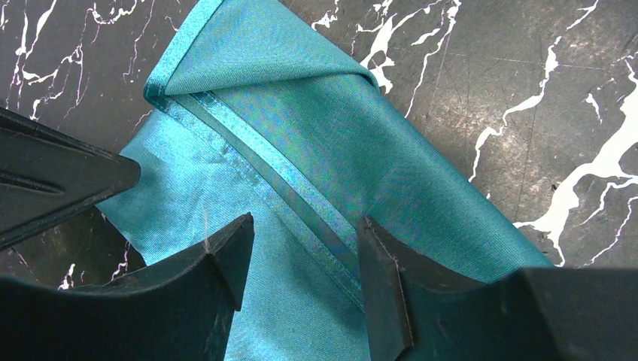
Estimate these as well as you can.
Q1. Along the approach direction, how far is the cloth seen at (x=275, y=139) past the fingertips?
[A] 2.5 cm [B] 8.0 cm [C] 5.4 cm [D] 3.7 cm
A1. [D] 3.7 cm

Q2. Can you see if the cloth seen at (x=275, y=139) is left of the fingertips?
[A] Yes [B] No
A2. [A] Yes

